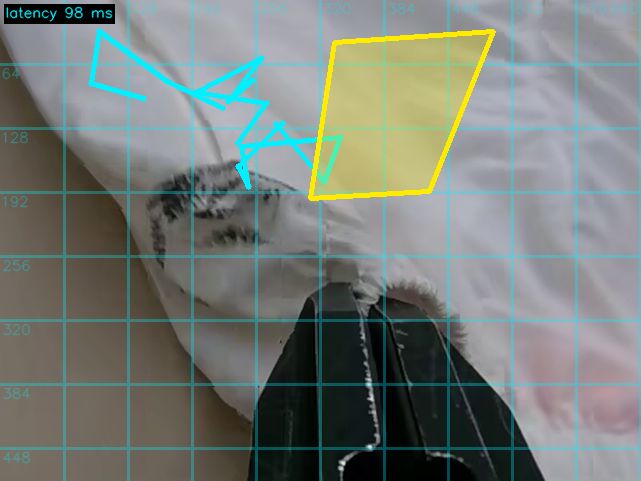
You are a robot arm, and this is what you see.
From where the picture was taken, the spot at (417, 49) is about 27 centimetres away.
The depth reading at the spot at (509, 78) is 29 centimetres.
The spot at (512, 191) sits 25 centimetres from the camera.
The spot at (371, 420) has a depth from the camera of 6 centimetres.
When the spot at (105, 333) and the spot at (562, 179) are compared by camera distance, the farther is the spot at (562, 179).
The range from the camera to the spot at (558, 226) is 25 centimetres.
